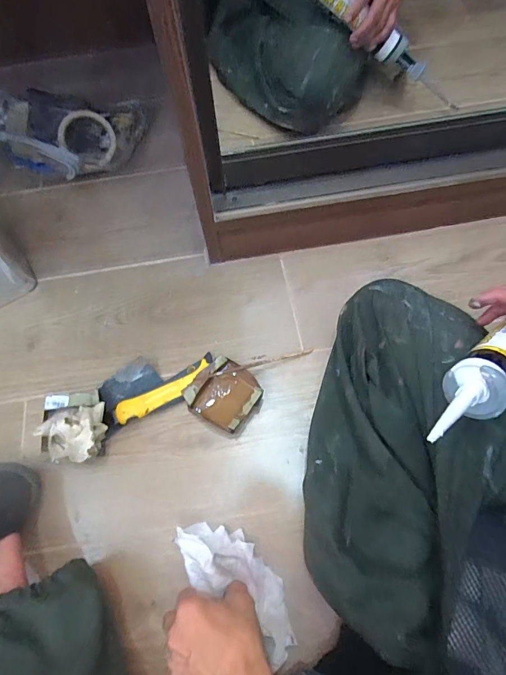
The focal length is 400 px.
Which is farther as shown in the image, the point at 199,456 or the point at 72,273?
the point at 72,273

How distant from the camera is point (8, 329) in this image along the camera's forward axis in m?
0.623

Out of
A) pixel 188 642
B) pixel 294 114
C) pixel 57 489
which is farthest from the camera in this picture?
pixel 294 114

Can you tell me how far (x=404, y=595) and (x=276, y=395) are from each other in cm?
27.0

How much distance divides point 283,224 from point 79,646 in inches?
21.67

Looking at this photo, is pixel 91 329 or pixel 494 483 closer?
pixel 494 483

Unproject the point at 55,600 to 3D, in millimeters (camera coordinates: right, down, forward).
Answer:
(-191, 255, 393)

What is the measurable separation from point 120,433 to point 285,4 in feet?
2.577

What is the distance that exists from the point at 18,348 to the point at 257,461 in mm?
396

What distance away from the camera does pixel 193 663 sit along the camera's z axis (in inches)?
13.67

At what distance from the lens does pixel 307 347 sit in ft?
1.960

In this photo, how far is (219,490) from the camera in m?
0.523

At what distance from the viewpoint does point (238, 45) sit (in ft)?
2.597

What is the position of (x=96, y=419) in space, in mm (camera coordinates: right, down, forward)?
(-195, 102, 506)

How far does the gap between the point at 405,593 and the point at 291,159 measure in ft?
1.741

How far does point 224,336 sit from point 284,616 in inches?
14.24

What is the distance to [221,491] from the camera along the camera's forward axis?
0.523 metres

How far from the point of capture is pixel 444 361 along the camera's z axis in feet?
1.471

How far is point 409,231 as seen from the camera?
67.5 centimetres

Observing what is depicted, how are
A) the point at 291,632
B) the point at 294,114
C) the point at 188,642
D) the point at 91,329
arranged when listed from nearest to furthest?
the point at 188,642 → the point at 291,632 → the point at 91,329 → the point at 294,114

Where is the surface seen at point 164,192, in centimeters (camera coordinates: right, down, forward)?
(-15.8, -25.9, 72.3)

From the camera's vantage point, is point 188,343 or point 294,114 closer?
point 188,343

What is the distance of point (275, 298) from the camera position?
64.1 cm
